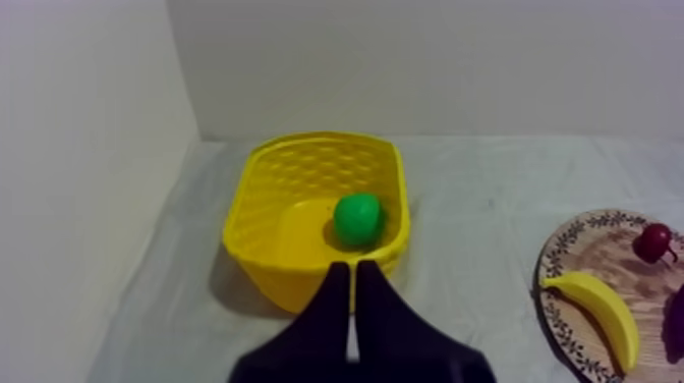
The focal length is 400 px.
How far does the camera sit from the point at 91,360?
0.388 m

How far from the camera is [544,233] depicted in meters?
0.507

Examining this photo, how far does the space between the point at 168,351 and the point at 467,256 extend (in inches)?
15.49

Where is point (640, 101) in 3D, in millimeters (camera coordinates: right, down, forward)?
(613, -191, 618)

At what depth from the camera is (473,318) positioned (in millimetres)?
421

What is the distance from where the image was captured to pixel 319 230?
0.545m

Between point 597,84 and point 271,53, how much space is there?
611 mm

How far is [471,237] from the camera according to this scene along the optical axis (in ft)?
1.695

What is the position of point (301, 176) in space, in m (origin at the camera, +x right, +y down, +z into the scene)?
(-0.057, -0.026, 0.565)

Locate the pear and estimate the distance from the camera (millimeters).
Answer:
(358,218), 482 millimeters

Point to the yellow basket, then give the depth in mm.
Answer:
(270,209), 534 mm

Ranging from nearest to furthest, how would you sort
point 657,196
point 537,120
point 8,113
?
point 8,113, point 657,196, point 537,120

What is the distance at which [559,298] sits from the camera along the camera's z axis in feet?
1.355

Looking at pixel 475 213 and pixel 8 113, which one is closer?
pixel 8 113

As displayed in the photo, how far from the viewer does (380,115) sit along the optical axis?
0.699m

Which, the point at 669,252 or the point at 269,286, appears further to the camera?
the point at 669,252

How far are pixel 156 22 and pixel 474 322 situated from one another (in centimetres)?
64.7

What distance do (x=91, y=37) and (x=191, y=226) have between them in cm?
31.7

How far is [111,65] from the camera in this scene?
454 mm
